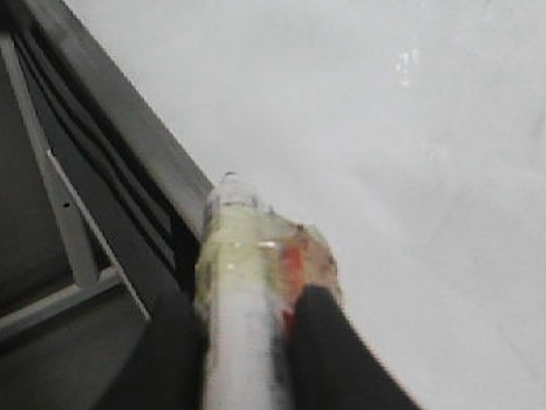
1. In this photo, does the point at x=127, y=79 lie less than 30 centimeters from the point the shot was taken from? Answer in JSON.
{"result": false}
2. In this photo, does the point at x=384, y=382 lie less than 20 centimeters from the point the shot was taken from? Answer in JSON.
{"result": true}
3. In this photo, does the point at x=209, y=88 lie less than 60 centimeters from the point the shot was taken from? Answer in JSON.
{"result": true}
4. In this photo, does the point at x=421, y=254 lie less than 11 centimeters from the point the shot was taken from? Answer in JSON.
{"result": false}
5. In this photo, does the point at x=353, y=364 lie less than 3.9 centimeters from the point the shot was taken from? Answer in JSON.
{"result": false}
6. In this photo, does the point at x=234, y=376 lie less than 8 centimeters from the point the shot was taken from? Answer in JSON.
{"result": false}
